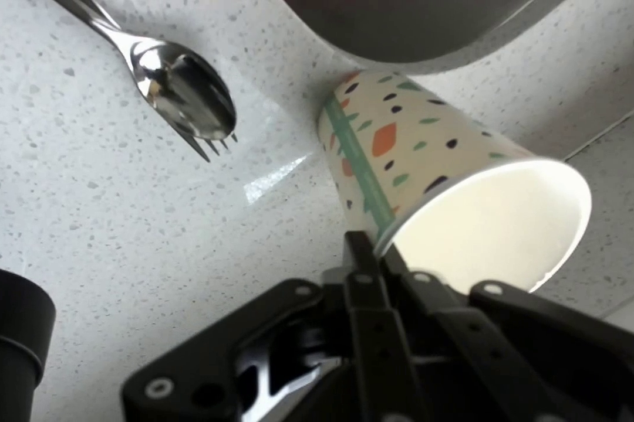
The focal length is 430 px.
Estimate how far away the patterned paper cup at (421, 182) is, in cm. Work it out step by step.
Actual size ≈ 12.6 cm
Edge pixels: (318, 127), (564, 260)
Size in the image = sqrt((564 - 318)^2 + (260 - 127)^2) = 280 px
Distance from the camera = focal length * actual size / size in the image = 430 * 12.6 / 280 = 19.4 cm
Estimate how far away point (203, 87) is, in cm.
18.2
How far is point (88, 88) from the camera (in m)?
0.191
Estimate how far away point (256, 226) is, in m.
0.275
